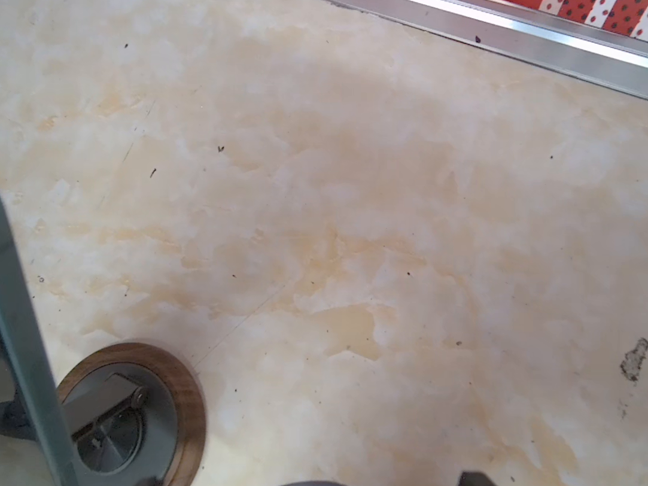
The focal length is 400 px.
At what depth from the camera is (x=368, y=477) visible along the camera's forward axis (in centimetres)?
19.6

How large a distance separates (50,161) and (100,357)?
0.476ft

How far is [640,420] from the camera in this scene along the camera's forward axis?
0.649 feet

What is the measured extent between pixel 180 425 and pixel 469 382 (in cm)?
15.5

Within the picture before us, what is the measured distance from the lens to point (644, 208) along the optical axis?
237 millimetres

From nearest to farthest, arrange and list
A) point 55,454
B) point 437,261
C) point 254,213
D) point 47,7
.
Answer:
point 55,454 → point 437,261 → point 254,213 → point 47,7

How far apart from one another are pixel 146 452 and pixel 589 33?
1.240 ft

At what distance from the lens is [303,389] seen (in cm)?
21.4

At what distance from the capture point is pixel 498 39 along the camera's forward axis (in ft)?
0.96

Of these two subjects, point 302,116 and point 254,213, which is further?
point 302,116

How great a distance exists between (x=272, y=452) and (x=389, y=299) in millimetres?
101

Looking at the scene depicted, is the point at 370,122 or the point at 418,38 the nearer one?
the point at 370,122

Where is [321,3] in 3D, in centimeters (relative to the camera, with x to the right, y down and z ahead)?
(-0.3, -16.1, 31.2)

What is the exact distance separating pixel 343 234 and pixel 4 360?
183 mm

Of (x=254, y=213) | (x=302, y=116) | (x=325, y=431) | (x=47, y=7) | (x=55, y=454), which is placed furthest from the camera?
(x=47, y=7)

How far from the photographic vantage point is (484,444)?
19.9 cm

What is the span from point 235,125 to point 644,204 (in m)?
0.25

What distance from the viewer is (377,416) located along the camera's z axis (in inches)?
8.13

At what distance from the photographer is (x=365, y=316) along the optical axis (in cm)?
22.7

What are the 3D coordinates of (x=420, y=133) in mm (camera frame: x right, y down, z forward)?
(61, -63, 266)

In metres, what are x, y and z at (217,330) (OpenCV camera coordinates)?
(-0.063, 0.048, 0.230)

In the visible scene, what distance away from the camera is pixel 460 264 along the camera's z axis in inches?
9.19

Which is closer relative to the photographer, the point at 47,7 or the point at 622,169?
the point at 622,169
